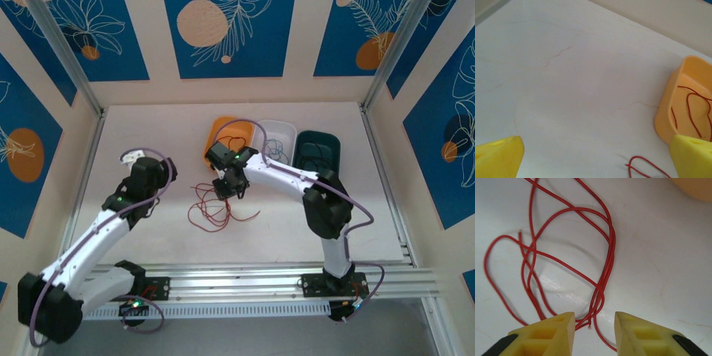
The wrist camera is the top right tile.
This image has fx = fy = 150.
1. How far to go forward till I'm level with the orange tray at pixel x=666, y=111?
16 cm
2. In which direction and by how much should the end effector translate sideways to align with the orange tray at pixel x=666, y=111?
right: 13 cm
